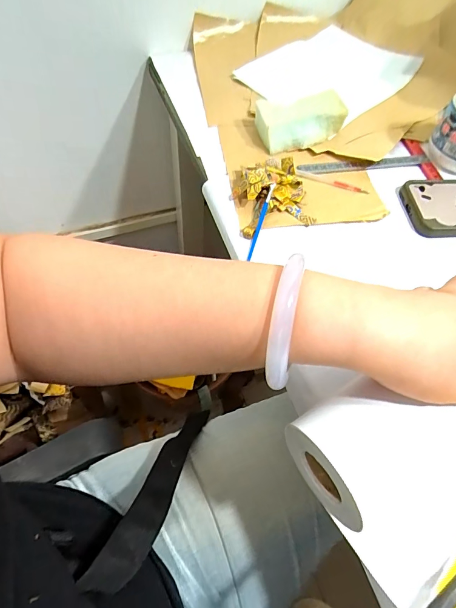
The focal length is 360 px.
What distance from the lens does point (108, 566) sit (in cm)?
25.7

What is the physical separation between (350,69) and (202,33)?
22.6 cm

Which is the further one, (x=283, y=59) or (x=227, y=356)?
(x=283, y=59)

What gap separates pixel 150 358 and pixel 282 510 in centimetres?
25.2

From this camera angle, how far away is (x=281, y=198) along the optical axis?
0.394 m

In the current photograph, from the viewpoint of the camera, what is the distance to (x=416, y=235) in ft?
1.287

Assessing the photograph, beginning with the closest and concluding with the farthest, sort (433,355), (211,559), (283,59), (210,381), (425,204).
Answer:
1. (433,355)
2. (211,559)
3. (425,204)
4. (283,59)
5. (210,381)

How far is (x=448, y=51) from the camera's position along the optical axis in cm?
51.9

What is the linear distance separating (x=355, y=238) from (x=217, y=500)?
309 mm

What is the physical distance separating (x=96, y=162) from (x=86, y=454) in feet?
1.693

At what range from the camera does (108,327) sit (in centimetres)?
21.9

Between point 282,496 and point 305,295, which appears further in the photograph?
point 282,496

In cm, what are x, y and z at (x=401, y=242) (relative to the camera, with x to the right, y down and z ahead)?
(18.9, -6.7, 39.6)

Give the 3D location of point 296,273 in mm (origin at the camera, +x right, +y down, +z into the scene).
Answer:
(39, -17, 208)

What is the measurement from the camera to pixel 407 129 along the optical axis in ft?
1.570

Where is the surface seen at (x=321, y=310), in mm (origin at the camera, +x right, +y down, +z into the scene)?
(50, 4, 196)

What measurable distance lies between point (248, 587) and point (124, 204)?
67.7 centimetres

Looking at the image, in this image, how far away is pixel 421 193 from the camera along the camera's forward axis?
413 millimetres

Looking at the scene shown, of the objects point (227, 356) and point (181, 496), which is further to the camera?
point (181, 496)

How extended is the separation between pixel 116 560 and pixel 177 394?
0.451 metres

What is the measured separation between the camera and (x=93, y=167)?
68.8cm

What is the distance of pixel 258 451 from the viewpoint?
1.286 ft

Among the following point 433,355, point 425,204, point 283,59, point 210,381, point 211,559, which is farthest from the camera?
point 210,381
